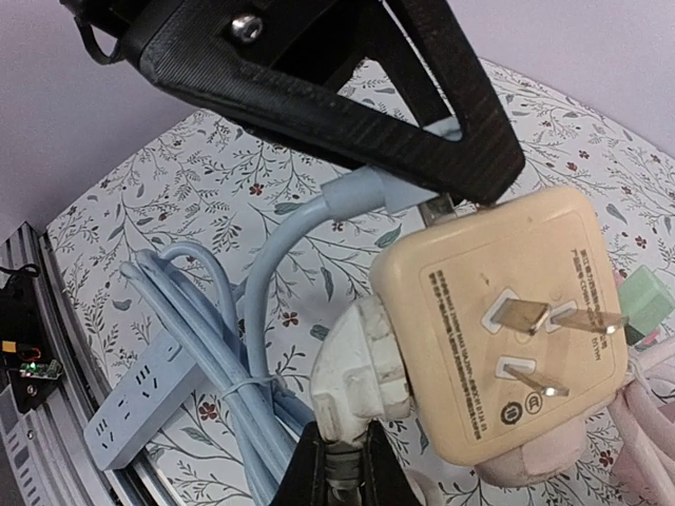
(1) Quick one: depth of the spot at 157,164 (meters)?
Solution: 0.442m.
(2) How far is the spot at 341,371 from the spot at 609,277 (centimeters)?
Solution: 7.0cm.
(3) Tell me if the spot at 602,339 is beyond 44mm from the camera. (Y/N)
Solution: Y.
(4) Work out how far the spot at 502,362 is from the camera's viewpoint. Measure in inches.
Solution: 2.8in.
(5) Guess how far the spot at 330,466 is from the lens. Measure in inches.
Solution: 3.1in.
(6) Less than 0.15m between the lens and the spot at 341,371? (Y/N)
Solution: Y.
